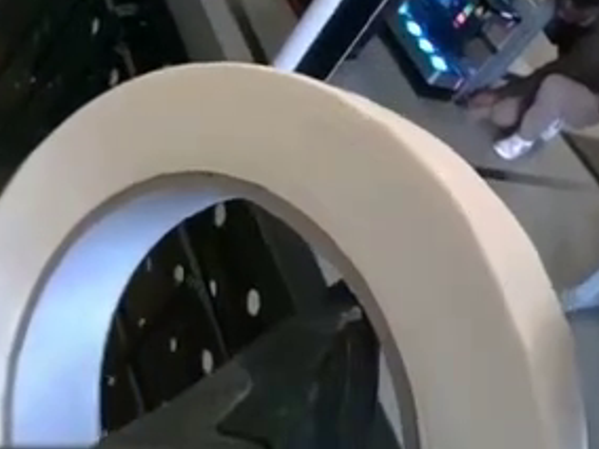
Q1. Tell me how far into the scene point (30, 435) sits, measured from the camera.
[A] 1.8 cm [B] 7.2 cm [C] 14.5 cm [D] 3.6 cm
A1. [C]

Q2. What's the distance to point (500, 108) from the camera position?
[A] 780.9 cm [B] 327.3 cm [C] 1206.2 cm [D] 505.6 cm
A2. [B]

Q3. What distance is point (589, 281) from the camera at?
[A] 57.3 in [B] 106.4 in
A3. [B]

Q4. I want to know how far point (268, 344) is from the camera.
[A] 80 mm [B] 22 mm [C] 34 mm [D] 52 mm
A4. [A]

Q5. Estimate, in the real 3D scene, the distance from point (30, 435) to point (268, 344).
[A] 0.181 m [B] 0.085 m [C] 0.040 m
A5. [B]

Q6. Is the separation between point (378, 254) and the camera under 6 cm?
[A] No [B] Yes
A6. [A]

